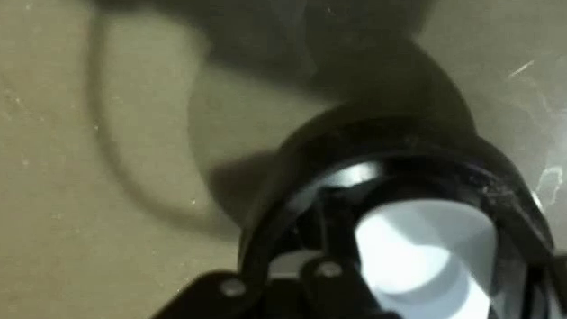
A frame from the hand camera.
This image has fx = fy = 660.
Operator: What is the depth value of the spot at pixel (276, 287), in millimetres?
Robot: Around 129 millimetres.
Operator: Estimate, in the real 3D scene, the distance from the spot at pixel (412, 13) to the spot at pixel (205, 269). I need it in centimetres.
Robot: Around 13.3 centimetres.
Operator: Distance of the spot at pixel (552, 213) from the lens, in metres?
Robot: Around 0.245 metres.
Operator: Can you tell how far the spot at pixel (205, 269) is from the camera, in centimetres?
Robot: Around 27.7 centimetres.
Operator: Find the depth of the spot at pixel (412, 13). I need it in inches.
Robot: Around 8.9 inches.
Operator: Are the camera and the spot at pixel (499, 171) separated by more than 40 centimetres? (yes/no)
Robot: No.
